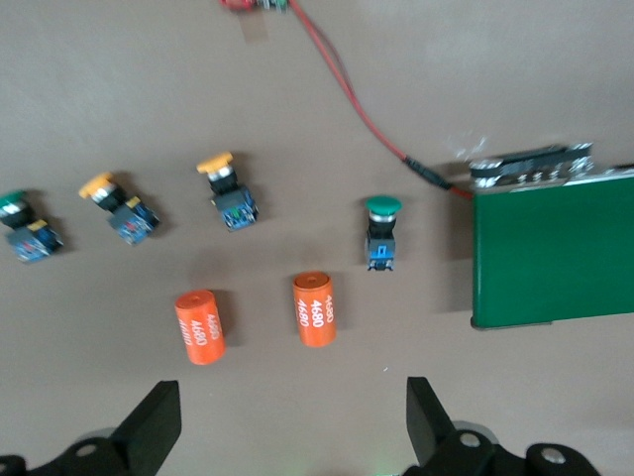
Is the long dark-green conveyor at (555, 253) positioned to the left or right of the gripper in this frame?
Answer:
Right
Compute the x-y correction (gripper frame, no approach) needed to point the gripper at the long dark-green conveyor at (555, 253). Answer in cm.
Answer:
24.1 cm right / 3.3 cm up
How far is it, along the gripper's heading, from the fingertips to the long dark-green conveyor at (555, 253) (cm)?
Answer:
Approx. 21.5 cm
